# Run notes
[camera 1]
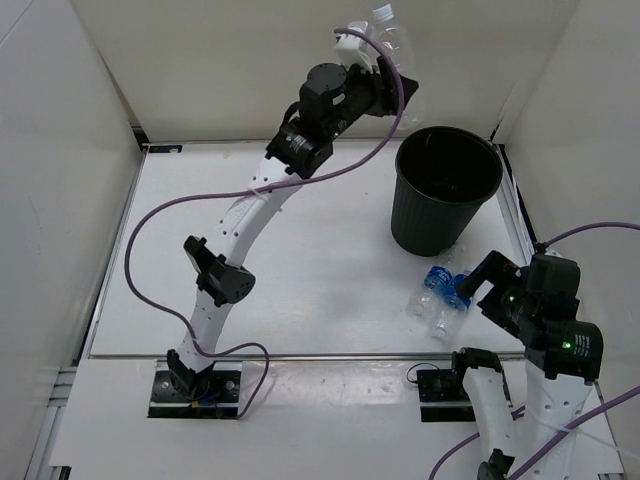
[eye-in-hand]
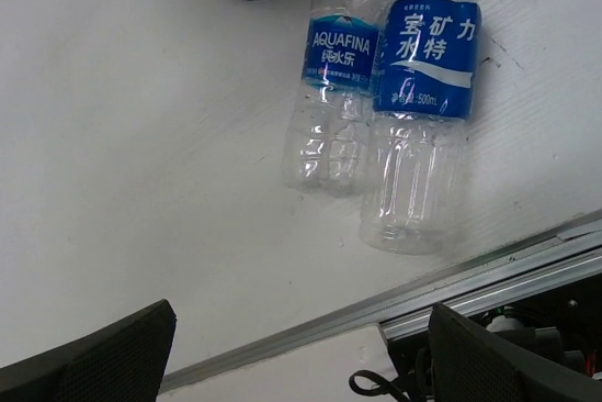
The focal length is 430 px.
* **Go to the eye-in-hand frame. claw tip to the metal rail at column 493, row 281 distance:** 23.5 centimetres
